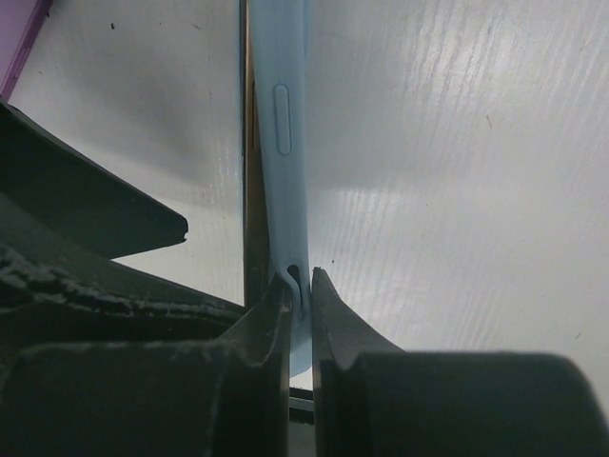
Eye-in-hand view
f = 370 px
1. If I'm looking through this camera, how far away is point x=456, y=144?
0.163 m
2. Which is closer: point x=213, y=273, point x=395, y=49?
point x=395, y=49
3. How much more remote from the camera is point x=100, y=122 than point x=347, y=35?
0.038 m
